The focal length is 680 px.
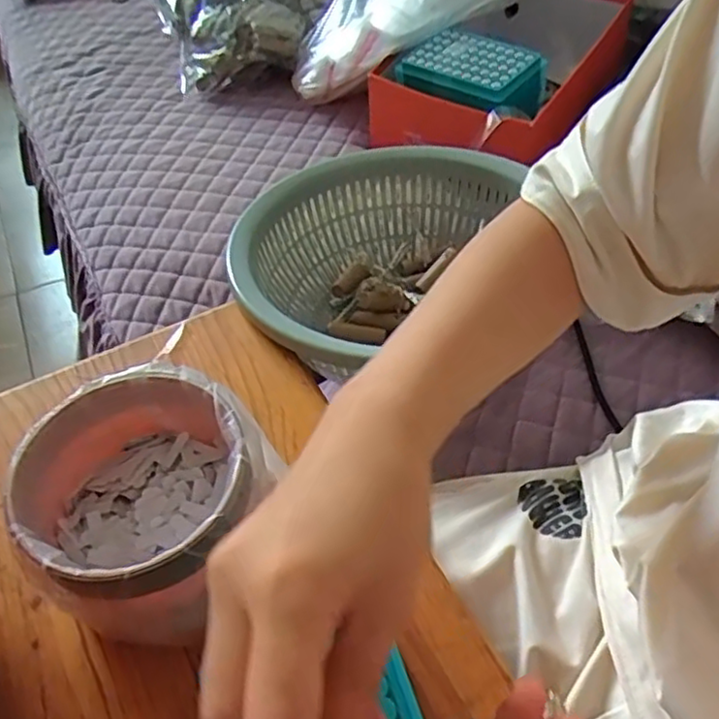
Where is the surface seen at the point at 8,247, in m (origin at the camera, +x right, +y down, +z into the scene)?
(-0.765, -0.244, 1.478)

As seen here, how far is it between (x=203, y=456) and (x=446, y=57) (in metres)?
0.535

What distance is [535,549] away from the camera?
403mm

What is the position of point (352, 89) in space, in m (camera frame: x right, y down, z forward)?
(-0.009, -0.333, 0.837)

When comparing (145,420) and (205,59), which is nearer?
(145,420)

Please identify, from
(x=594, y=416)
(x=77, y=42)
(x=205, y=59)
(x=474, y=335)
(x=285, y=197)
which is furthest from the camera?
(x=77, y=42)

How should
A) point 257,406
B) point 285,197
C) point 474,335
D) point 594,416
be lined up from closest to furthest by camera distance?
point 474,335 → point 257,406 → point 594,416 → point 285,197

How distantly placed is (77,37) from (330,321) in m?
0.740

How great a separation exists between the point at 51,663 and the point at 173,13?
2.832ft

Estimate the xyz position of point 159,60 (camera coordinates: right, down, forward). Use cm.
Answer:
(-29.3, -43.8, 99.4)

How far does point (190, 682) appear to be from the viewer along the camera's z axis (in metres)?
0.349

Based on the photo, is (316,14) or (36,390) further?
(316,14)

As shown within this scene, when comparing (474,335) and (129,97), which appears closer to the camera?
(474,335)

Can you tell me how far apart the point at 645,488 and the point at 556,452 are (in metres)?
0.157

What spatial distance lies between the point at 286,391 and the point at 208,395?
0.097 meters

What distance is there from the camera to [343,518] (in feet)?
0.670

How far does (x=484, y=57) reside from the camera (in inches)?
28.01

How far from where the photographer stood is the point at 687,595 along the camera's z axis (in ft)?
0.976

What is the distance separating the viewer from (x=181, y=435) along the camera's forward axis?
1.272ft

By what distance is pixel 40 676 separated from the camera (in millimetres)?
352

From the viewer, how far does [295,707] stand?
0.174 m

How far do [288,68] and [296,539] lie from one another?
0.839m

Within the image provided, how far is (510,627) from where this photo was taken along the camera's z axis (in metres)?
0.381
